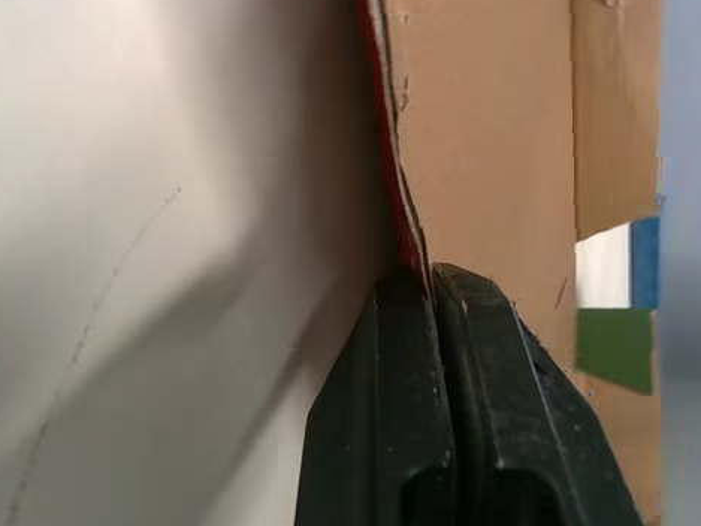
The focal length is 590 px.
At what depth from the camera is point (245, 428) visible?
8.8 cm

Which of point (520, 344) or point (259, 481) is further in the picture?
point (259, 481)

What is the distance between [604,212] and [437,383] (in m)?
0.233

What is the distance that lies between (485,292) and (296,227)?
3.1 centimetres

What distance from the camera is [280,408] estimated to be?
0.307 feet

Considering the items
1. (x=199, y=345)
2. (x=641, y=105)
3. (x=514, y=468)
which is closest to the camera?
(x=514, y=468)

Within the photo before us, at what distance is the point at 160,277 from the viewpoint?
74 mm

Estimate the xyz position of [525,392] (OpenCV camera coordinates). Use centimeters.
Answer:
(1.9, 1.4, 6.4)

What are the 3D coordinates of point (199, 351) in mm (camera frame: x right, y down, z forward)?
(-20, 12, 80)

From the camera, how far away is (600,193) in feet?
0.859

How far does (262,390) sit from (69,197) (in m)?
0.040

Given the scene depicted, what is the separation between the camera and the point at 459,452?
0.063 metres

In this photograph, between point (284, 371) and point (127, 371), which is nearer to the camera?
point (127, 371)

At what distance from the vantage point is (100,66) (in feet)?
0.215

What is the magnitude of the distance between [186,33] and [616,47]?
0.208 metres

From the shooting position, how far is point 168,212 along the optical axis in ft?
0.243

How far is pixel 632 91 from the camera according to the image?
235 millimetres

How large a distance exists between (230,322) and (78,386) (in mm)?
22

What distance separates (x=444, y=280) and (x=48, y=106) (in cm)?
5.2

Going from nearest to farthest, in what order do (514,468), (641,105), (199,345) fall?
1. (514,468)
2. (199,345)
3. (641,105)

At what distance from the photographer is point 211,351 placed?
82 millimetres

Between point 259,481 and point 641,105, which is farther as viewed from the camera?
point 641,105

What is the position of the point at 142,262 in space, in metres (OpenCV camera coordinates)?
(-0.025, 0.000, 0.072)
